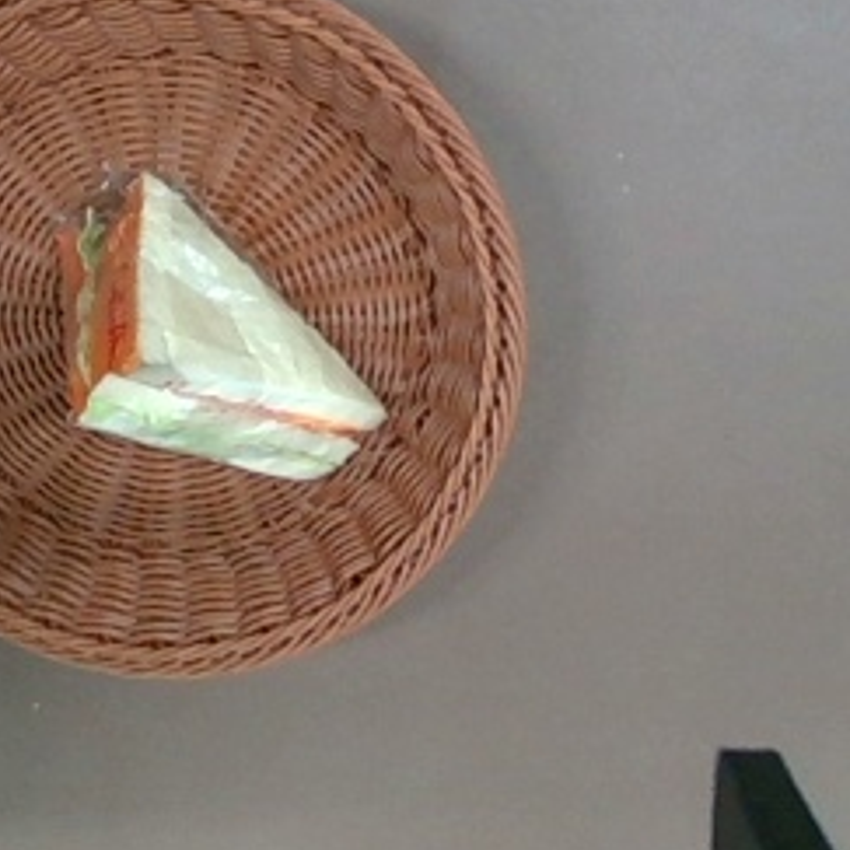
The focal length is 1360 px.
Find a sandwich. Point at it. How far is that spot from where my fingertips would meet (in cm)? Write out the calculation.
Where the fingertips would meet: pixel (325, 764), depth ≈ 16.3 cm
Sandwich: pixel (194, 362), depth ≈ 47.8 cm
Ahead = object depth − fingertip depth = 47.8 − 16.3 = 31.5 cm
Right of the fingertips ≈ -6.9 cm
Down from the fingertips ≈ -4.1 cm
Total distance = √(ahead² + right² + down²) = √(31.5² + (-6.9)² + (-4.1)²) = 32.5 cm
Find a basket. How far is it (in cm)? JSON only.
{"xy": [211, 75], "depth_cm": 55.8}
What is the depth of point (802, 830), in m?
0.126
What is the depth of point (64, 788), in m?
0.636
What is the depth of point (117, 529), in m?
0.597
